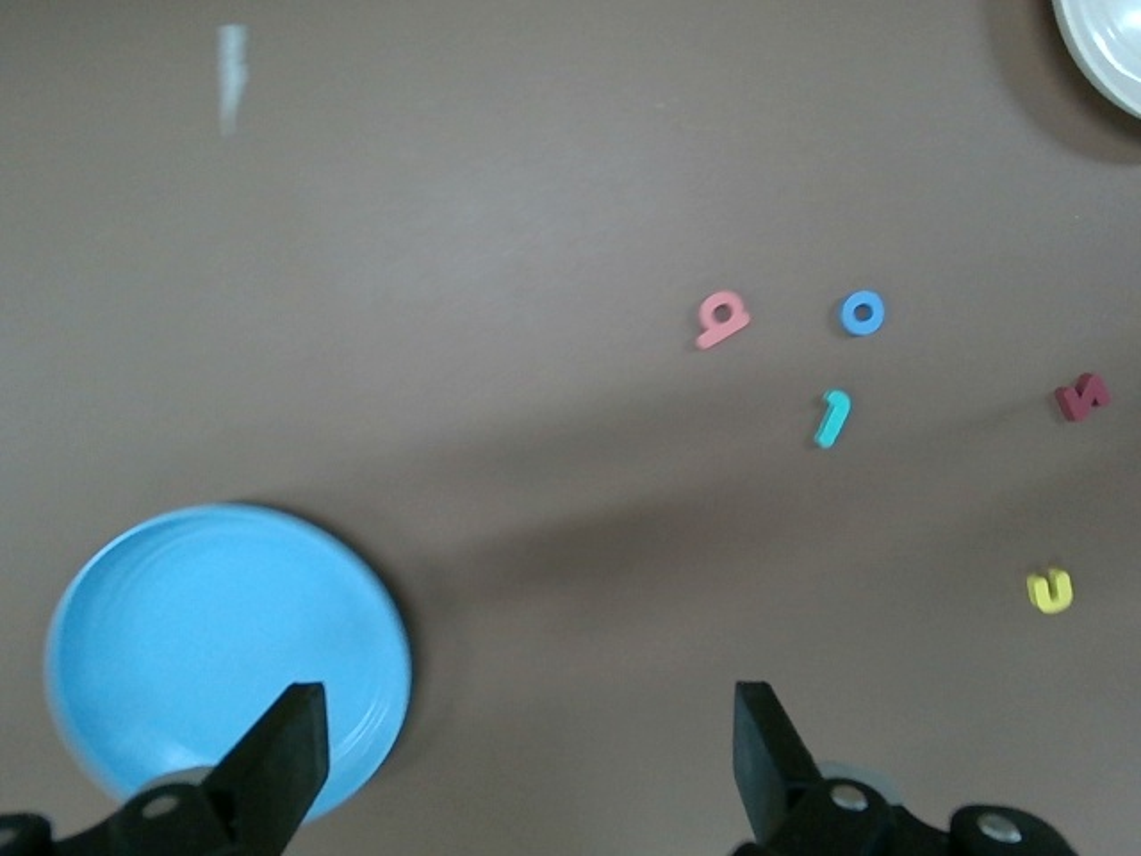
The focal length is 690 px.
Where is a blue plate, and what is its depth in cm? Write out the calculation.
Position in the image: (211, 607)
Opposite edges: (49, 638), (411, 676)
Apparent size = √((411 - 49)² + (676 - 638)²) = 364 px
Physical size ≈ 19.9 cm
Distance = focal length · physical size / apparent size = 690 · 19.9 / 364 = 37.7 cm
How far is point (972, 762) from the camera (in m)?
0.450
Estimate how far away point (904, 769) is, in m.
0.448
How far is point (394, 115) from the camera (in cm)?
36.8
